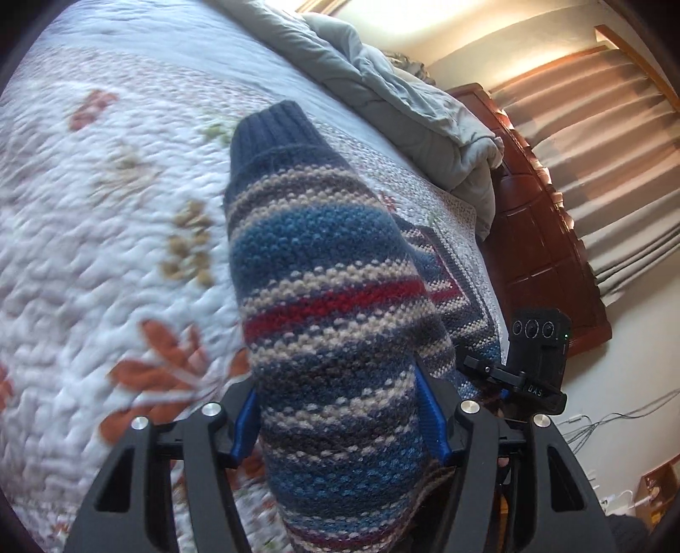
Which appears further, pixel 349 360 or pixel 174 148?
pixel 174 148

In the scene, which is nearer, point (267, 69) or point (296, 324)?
point (296, 324)

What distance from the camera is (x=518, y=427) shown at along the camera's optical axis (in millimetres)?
62

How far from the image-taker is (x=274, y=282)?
3.36 inches

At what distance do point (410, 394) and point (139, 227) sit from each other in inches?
9.40

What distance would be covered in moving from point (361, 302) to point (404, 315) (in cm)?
1.9

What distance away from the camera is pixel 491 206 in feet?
3.526

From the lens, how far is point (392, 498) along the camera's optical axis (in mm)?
73

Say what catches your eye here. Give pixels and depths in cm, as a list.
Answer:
- dark wooden headboard (540, 238): 102.9 cm
- navy ribbed cuff (271, 131): 12.0 cm

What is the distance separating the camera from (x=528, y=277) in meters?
1.051

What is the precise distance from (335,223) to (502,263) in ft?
4.370

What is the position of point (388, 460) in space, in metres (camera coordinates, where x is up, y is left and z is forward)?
(-0.059, -0.017, 0.075)

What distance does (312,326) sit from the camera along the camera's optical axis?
0.260ft

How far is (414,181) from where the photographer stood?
780 millimetres

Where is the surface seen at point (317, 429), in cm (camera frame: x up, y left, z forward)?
(-4.3, 0.7, 7.3)

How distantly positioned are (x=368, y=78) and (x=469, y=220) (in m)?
0.738

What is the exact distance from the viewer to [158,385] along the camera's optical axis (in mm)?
147

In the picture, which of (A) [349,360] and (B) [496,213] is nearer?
(A) [349,360]
